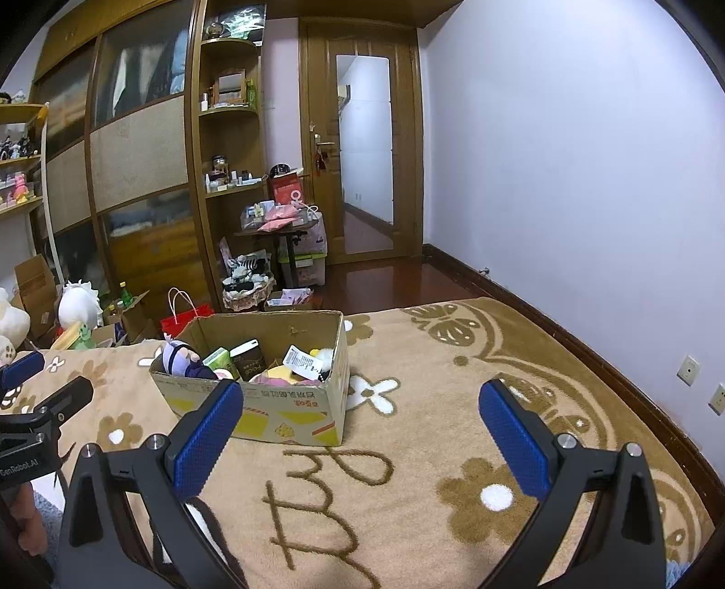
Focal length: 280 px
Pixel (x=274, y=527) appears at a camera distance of 20cm.
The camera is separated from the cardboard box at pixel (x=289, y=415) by 27cm.
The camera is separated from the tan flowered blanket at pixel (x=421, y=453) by 27cm.
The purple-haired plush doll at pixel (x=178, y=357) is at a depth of 27cm.
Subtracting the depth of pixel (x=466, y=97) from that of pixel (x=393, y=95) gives 34cm.
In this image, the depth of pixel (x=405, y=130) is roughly 176cm.
